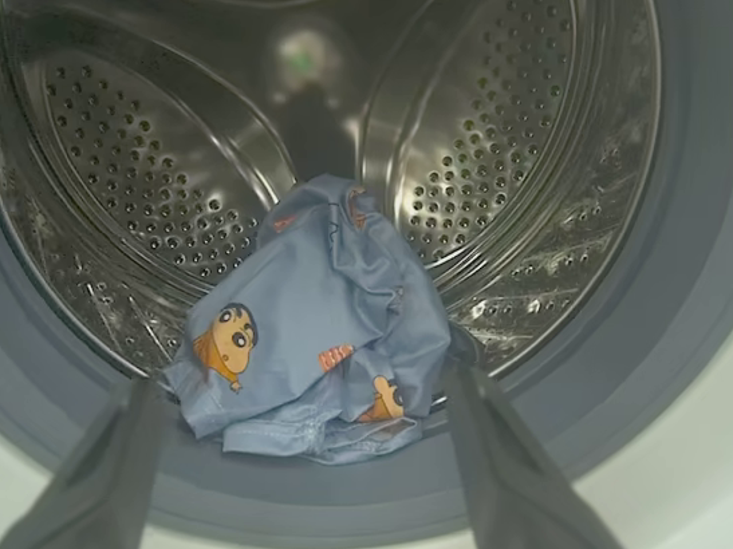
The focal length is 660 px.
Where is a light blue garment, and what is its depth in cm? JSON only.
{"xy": [308, 364], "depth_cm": 35.3}
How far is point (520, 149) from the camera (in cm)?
61.4
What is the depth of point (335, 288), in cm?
36.9
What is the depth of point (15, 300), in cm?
30.3
